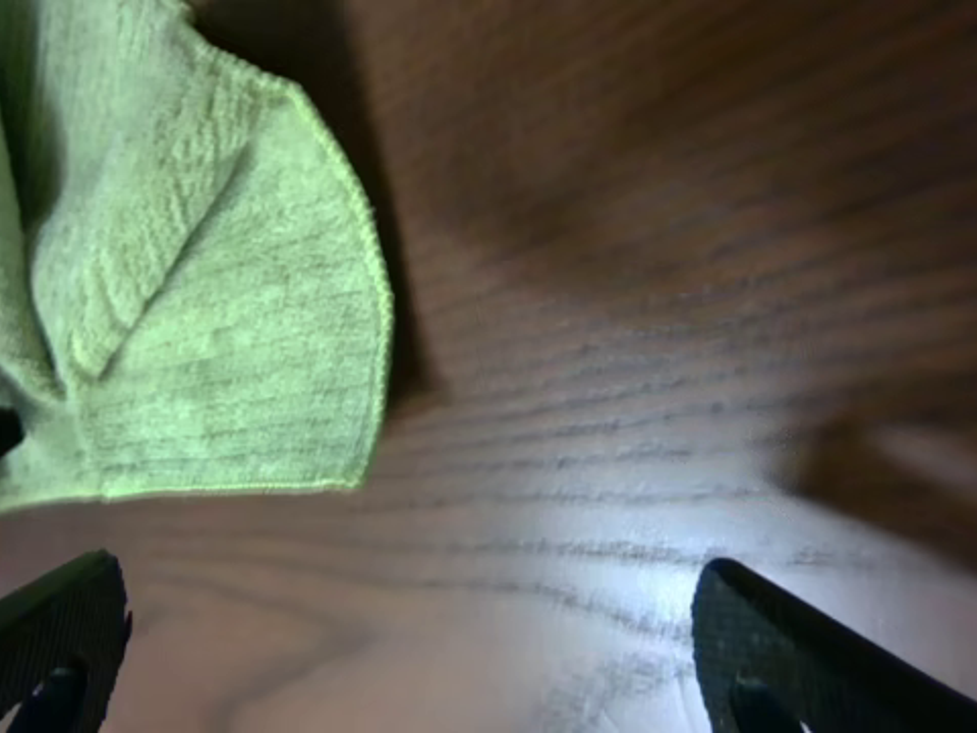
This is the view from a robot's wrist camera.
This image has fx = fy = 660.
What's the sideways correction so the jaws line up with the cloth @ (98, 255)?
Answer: 0.085 m to the left
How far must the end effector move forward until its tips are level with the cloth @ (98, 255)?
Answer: 0.105 m
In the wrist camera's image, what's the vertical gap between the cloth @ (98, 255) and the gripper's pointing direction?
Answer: 0.023 m up
